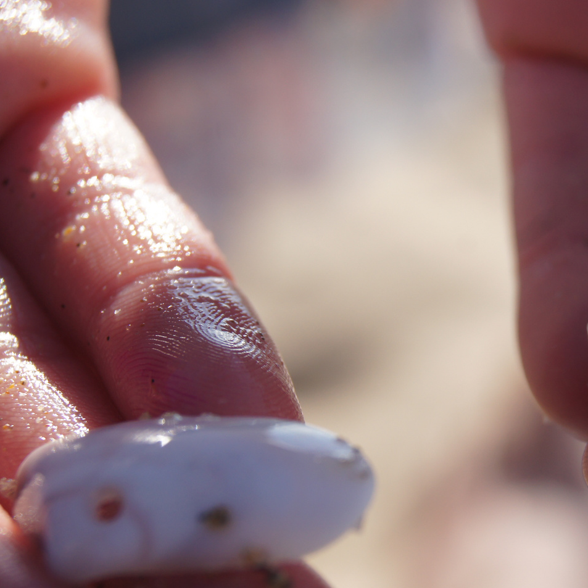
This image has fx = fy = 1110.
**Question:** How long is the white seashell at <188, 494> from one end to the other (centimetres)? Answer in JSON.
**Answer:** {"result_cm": 2.9}

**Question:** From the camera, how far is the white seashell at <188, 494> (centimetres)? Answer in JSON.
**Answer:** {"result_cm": 8.8}

